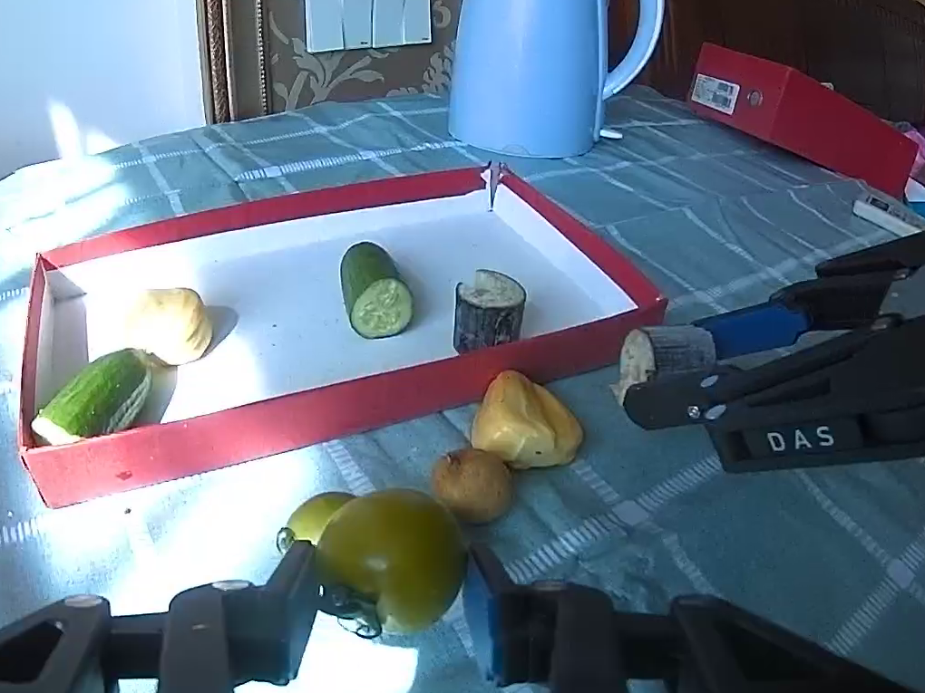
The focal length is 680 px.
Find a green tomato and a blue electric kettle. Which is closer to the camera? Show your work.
Green tomato: pixel (393, 545), depth: about 13.6 cm
Blue electric kettle: pixel (533, 83), depth: about 56.7 cm
Comparison: 13.6 < 56.7
Answer: green tomato
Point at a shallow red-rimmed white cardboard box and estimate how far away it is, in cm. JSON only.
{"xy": [589, 292], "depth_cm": 38.9}
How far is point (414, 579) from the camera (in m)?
0.134
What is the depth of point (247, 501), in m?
0.265
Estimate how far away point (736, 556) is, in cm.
24.1
